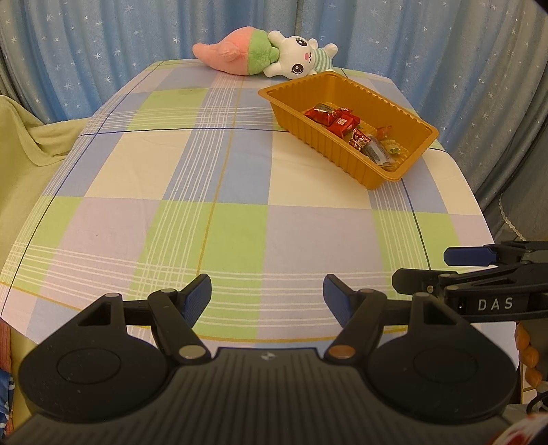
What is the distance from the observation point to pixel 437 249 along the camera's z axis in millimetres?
303

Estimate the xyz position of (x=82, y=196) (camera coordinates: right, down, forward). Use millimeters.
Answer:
(-298, -33, 332)

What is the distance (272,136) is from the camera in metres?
0.430

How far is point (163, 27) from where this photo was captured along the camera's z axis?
0.632 metres

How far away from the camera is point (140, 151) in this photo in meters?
0.399

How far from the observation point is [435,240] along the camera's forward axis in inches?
12.24

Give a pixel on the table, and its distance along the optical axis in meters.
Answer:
[222,212], 0.327 meters

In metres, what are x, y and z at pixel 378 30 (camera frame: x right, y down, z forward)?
(0.356, -0.600, 0.599)

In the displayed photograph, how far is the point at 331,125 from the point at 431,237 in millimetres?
256

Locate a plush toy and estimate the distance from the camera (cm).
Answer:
(267,53), 52.2 cm

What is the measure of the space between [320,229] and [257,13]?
79.6 cm

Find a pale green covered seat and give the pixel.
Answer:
(24, 144)

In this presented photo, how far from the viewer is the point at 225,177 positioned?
36.6 centimetres

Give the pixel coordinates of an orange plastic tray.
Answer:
(342,156)

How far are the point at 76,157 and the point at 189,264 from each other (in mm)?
349

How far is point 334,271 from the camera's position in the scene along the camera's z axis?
28.3cm

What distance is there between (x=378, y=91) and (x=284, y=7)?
0.372 m

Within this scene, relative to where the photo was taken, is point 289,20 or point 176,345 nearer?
point 176,345

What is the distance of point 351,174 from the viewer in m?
0.374

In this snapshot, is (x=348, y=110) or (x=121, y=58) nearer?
(x=348, y=110)

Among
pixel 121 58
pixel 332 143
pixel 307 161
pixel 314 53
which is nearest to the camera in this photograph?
pixel 332 143
